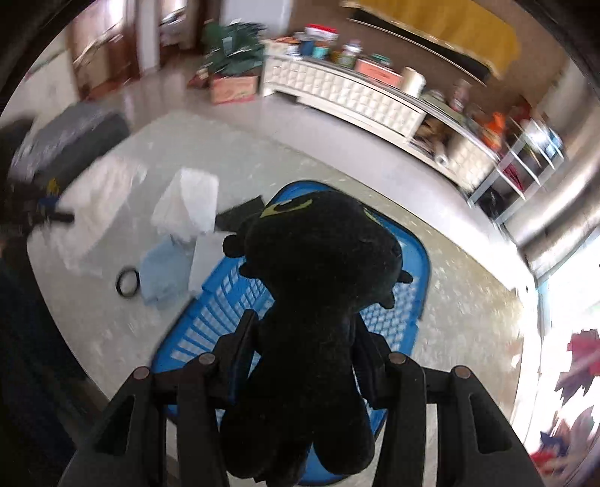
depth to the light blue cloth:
11.2 inches
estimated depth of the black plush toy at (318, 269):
3.7 inches
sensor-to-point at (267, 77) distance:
49.6 inches
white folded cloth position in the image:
(187, 202)
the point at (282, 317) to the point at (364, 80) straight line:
59.8 inches
